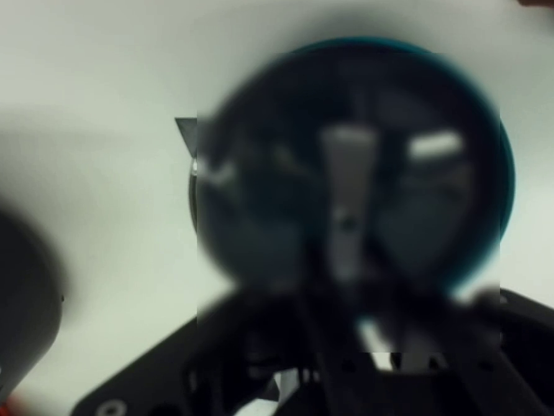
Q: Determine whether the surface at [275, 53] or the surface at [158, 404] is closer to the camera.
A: the surface at [158, 404]
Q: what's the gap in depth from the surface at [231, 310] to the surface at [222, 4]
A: approximately 5.2 centimeters
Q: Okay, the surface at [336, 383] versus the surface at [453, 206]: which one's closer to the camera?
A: the surface at [336, 383]
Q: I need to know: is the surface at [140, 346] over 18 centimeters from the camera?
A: yes
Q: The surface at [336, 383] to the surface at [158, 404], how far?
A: approximately 3.4 centimeters
